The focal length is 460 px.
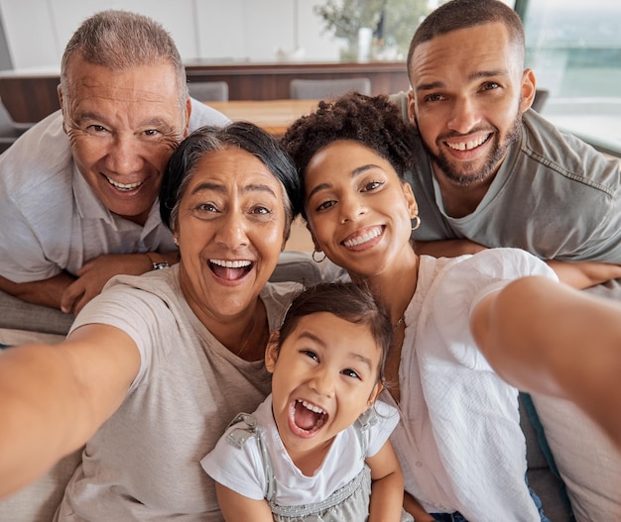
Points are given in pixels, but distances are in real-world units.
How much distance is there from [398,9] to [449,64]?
501 centimetres

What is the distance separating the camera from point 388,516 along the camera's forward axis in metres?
1.06

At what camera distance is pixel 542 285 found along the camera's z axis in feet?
2.06

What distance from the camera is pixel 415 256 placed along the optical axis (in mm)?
1293

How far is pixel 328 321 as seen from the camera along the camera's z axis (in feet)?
3.43

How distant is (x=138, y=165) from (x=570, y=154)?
4.50 ft

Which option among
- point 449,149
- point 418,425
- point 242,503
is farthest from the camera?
point 449,149

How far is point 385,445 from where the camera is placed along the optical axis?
113 centimetres

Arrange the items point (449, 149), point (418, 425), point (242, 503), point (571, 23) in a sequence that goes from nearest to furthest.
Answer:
point (242, 503), point (418, 425), point (449, 149), point (571, 23)

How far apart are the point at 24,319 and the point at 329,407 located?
3.39 ft

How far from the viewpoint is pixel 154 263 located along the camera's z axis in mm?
1409

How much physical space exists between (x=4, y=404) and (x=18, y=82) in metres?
5.41

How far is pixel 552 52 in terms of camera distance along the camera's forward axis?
466 cm

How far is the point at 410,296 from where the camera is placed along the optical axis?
124 cm

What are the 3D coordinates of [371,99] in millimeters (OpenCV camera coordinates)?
(195, -518, 1468)

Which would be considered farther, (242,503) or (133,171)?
(133,171)

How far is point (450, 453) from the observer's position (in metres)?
1.06

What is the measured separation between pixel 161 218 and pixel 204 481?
2.34 feet

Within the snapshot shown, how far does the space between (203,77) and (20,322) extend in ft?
13.7

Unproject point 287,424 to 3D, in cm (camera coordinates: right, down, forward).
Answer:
(-5, 35, 98)

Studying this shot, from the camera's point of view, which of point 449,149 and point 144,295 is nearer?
point 144,295

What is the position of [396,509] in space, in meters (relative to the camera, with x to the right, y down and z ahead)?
(0.20, 0.58, 1.07)

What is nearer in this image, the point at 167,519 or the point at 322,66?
the point at 167,519
